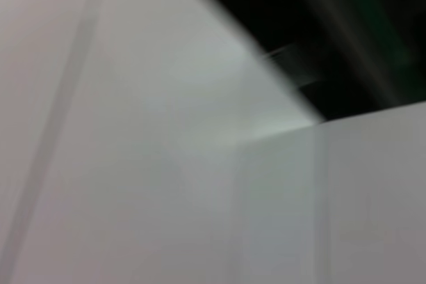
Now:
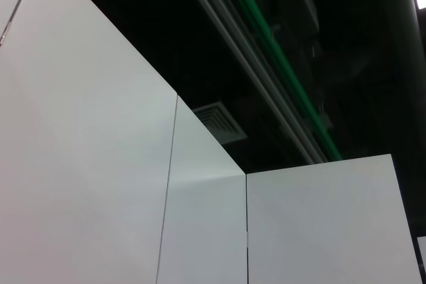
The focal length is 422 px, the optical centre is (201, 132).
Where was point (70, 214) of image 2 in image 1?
[172, 172]
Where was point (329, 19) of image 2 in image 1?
out of view
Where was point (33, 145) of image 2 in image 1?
[134, 111]
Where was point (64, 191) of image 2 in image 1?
[165, 152]
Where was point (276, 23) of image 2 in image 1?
out of view
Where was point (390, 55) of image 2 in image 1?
out of view
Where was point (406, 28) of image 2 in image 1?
out of view
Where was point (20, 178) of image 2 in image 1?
[127, 143]
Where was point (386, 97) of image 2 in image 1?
out of view
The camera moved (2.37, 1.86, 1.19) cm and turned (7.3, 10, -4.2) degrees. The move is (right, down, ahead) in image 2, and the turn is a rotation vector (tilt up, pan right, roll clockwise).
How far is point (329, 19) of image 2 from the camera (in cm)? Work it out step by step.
Same point in image 1: out of view, so can't triangulate
Depth ≈ 276.0 cm
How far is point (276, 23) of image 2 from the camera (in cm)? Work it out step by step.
Same point in image 1: out of view, so can't triangulate
Depth ≈ 280.6 cm
